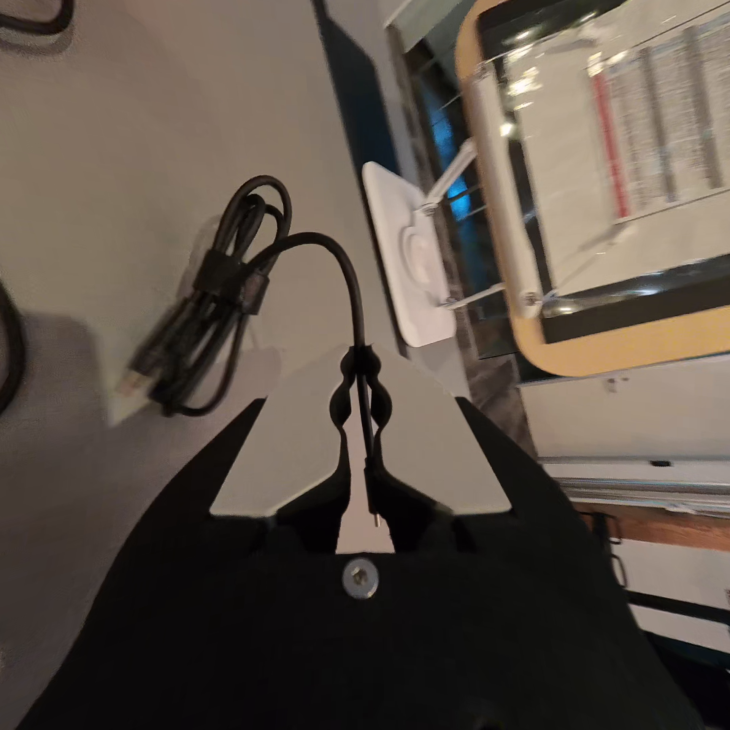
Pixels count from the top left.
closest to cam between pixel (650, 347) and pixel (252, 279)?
pixel (252, 279)
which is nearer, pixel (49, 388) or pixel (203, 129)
pixel (49, 388)
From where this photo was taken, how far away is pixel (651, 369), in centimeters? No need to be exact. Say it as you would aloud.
three hundred centimetres
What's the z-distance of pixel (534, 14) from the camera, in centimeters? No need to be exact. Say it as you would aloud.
twenty-five centimetres
